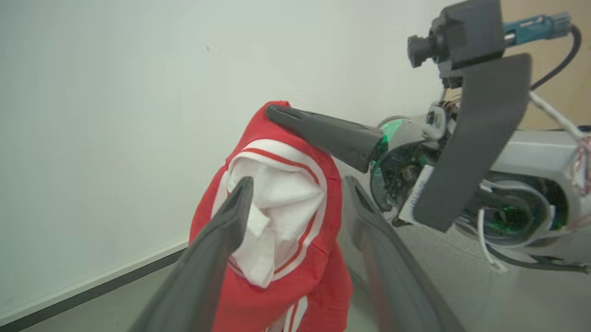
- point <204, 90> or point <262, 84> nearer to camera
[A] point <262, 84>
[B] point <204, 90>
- B
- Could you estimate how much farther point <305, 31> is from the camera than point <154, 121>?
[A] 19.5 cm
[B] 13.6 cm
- B
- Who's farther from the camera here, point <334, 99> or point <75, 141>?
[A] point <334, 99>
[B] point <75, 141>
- A
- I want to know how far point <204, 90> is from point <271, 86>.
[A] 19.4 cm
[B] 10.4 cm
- A
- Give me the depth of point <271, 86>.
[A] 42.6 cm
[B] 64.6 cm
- B
